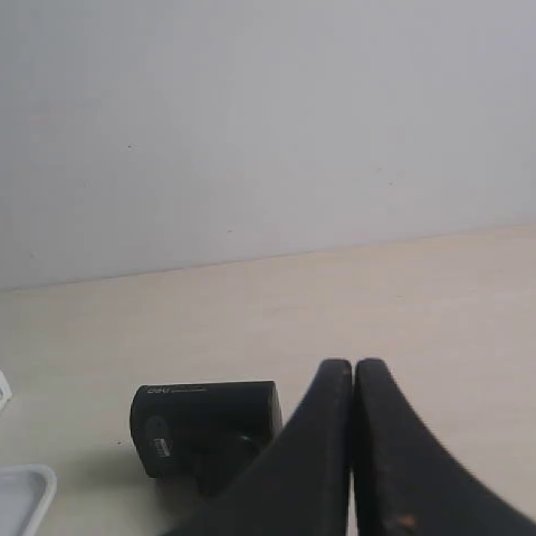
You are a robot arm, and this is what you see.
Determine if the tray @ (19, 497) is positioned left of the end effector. yes
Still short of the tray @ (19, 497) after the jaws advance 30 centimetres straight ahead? no
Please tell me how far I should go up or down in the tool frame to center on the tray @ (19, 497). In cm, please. down 22.1
